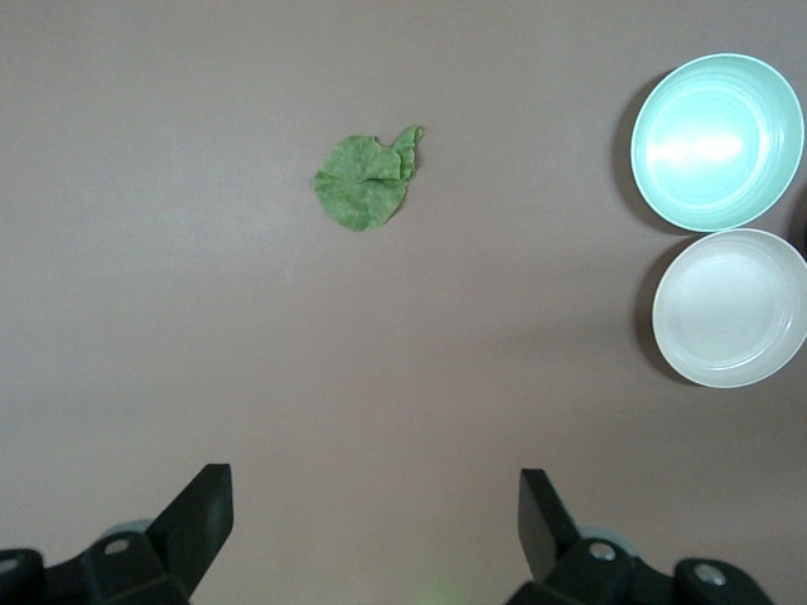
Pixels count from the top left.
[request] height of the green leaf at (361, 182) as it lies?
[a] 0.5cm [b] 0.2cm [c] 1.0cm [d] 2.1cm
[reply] d
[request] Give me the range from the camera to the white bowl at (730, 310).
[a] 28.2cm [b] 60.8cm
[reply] b
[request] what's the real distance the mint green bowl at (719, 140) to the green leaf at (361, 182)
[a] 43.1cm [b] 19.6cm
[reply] a
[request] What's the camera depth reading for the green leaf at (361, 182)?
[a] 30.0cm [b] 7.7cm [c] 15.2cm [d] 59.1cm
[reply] d
